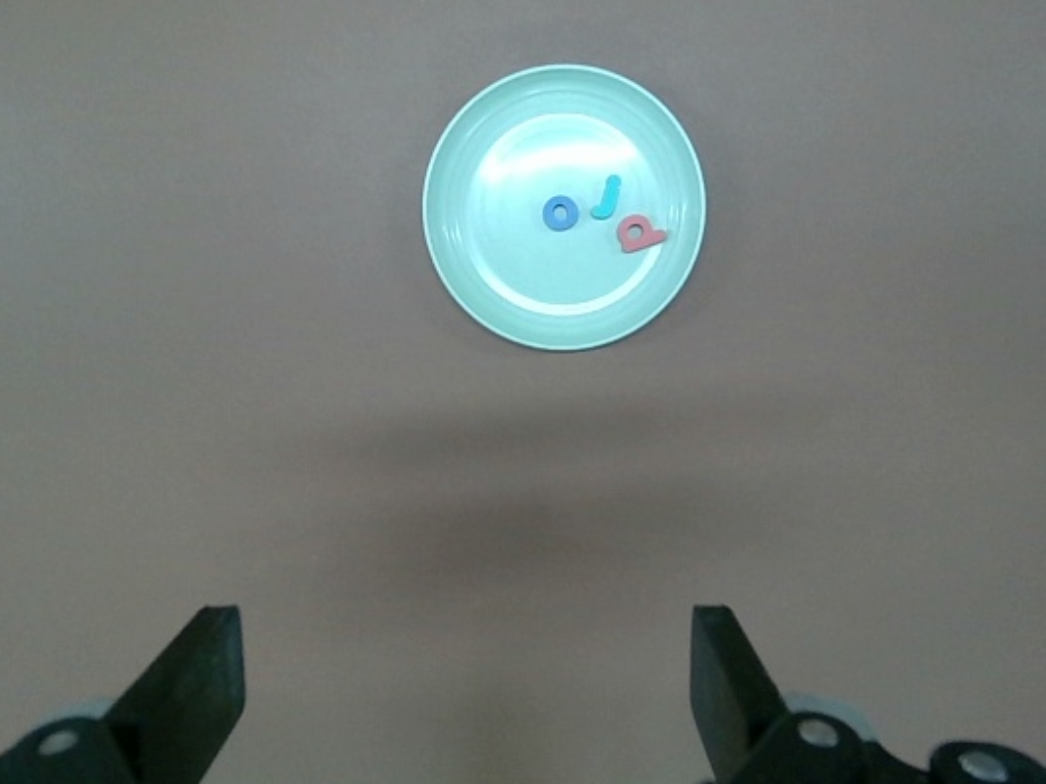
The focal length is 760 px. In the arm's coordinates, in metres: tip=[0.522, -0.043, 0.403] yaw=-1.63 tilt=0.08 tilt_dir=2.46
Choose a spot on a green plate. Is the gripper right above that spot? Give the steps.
Green plate: at (531, 258)
Spot straight below the gripper: (529, 337)
Error right in the image ≈ 0.003 m
Error up in the image ≈ 0.055 m
Image right, in the arm's axes = (cos(yaw), sin(yaw)) = (cos(-1.63), sin(-1.63)) = (-0.059, -0.998)
Image up, in the arm's axes = (-sin(yaw), cos(yaw)) = (0.998, -0.059)
Move = error right × image right + error up × image up = 0.003 × (-0.059, -0.998) + 0.055 × (0.998, -0.059) = (0.055, -0.006) m
New position = tip + move = (0.522, -0.043) + (0.055, -0.006) = (0.577, -0.049) m
Length of the move = √(0.055² + (-0.006)²) = 0.055 m
Lined up (within 0.02 m)? 0.055 ≥ 0.02, so no
